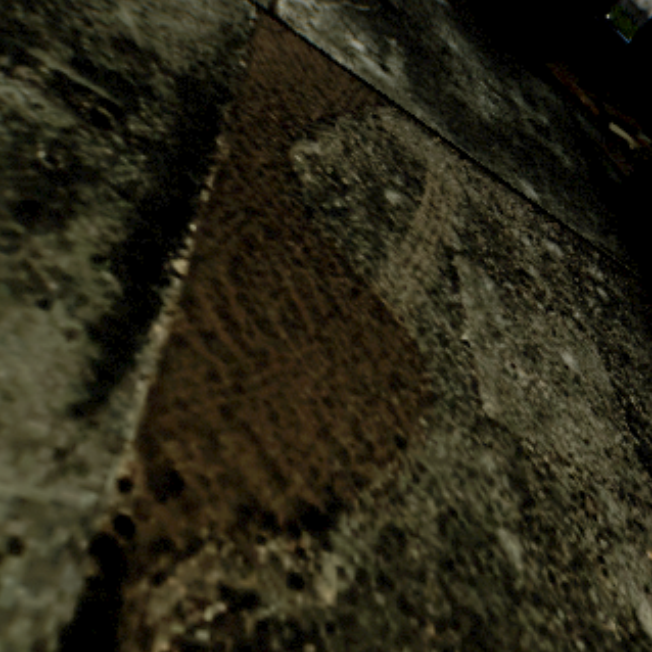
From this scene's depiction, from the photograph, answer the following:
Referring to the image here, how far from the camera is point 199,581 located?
5.74 feet

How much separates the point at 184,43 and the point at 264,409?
91.1 inches

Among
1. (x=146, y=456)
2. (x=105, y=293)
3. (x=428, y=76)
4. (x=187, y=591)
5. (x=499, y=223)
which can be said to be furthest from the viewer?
(x=428, y=76)

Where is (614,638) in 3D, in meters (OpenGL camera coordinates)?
(1.20, -1.30, -2.55)

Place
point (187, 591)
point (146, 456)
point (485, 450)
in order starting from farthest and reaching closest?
point (485, 450) → point (146, 456) → point (187, 591)

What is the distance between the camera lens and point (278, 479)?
2.13 meters

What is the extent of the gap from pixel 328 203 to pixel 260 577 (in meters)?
2.13

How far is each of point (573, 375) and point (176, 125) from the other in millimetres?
2608

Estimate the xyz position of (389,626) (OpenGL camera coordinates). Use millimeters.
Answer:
(203, -953, -1984)

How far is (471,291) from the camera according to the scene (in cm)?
380

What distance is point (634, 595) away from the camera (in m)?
2.81

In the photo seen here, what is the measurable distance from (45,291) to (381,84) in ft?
12.1

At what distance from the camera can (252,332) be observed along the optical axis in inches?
99.0

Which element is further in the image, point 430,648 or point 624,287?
point 624,287

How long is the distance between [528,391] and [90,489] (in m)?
2.41

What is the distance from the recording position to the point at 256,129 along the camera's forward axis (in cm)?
354

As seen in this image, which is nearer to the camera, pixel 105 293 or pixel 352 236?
pixel 105 293

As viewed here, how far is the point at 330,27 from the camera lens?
5.22 m

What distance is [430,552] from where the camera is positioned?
2.29 metres

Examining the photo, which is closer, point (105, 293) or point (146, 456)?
point (146, 456)

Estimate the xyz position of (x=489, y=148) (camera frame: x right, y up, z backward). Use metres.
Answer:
(1.43, 1.52, -5.73)

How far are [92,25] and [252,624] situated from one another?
9.22ft

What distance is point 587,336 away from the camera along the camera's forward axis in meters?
4.40
